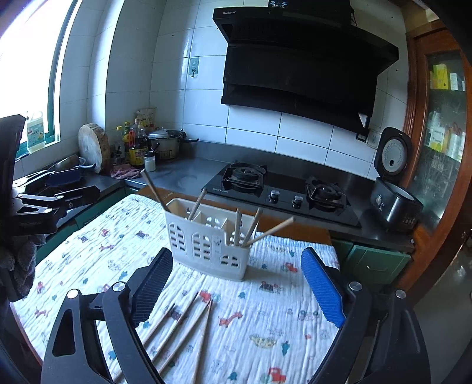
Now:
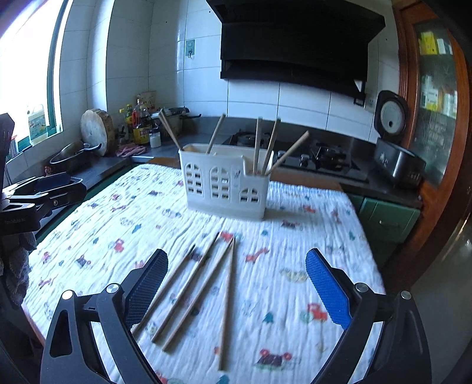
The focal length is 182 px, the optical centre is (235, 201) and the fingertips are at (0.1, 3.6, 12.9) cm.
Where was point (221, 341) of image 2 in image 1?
out of view
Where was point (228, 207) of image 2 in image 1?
[209, 267]
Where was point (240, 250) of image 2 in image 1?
[216, 312]
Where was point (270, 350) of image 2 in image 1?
out of view
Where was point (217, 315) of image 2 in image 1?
[189, 369]
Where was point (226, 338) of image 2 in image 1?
out of view
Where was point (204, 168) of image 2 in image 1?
[187, 231]
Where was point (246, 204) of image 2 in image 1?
[227, 267]
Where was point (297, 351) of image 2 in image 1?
out of view
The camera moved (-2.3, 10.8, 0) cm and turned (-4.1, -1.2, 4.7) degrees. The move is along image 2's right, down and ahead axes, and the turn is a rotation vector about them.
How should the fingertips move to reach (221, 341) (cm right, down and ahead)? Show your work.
Same point in image 1: out of view, so can't triangulate
Depth by eye ≈ 18.1 cm
Right of the camera ≈ -1.8 cm
Down from the camera ≈ 17.9 cm
Offset = (right, down, depth) − fingertips = (-1.8, 17.9, 18.1) − (0.1, 3.6, 12.9) = (-1.9, 14.3, 5.2) cm
Is that point where the fingertips would close? no
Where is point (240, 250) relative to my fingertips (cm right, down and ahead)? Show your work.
Same point in image 1: (216, 312)
Lens distortion: too large to triangulate
Depth by eye ≈ 32.3 cm
Right of the camera ≈ 1.0 cm
Down from the camera ≈ 8.9 cm
Offset = (right, down, depth) − fingertips = (1.0, 8.9, 32.3) − (0.1, 3.6, 12.9) = (0.9, 5.3, 19.4) cm
Is that point where the fingertips would close? no
